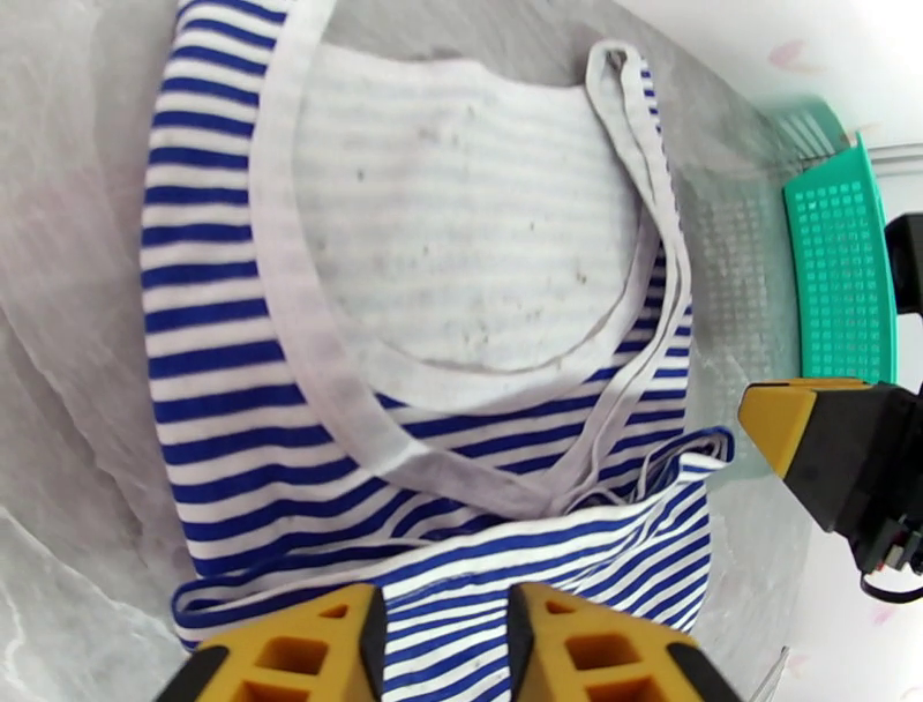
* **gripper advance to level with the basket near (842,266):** 24.4 centimeters
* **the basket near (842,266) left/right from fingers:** right 33.8 centimeters
